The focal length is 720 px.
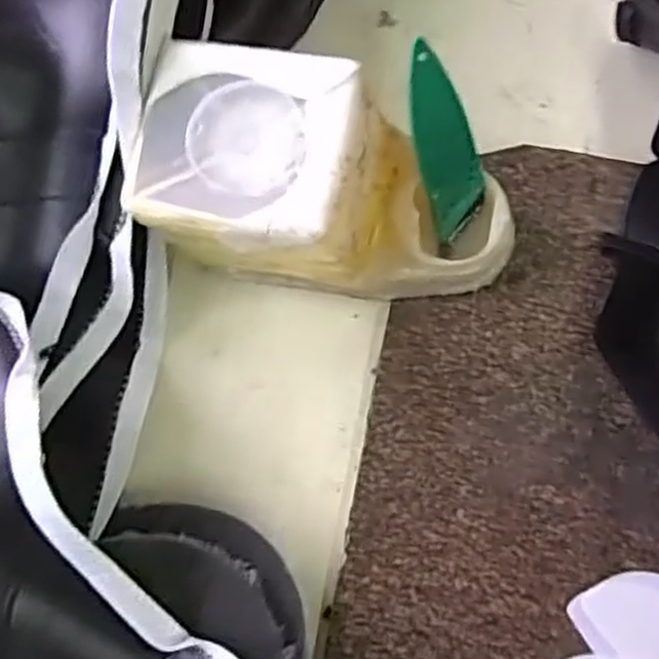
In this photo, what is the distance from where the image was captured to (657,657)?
421 millimetres

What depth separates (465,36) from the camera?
0.52m

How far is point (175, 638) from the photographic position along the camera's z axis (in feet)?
1.40

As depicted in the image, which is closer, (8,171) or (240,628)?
(240,628)

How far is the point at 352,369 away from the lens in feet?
1.64

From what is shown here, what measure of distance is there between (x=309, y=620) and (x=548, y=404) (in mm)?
205

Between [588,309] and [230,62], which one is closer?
[230,62]

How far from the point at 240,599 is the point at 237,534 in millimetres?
37

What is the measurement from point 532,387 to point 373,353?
0.365ft

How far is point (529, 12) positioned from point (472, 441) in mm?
324

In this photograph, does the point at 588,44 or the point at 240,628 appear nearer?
the point at 240,628

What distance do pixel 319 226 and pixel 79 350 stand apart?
197mm

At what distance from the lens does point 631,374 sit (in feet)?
1.49

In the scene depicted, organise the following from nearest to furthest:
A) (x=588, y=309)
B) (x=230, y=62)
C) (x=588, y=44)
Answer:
(x=230, y=62) → (x=588, y=309) → (x=588, y=44)

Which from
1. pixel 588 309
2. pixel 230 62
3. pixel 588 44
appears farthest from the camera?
pixel 588 44

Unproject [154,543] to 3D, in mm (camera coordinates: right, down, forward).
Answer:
(-95, 122, 446)

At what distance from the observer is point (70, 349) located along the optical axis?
49.2 cm

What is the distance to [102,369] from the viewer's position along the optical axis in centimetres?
49.7

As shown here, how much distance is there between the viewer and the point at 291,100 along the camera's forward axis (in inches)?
15.63

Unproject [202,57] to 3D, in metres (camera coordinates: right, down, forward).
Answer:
(-0.066, -0.150, 0.415)

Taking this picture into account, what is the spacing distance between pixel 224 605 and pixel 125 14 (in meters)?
0.33

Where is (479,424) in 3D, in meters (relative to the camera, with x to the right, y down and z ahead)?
(0.100, 0.062, 0.463)

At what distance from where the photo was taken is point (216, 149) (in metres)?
0.40
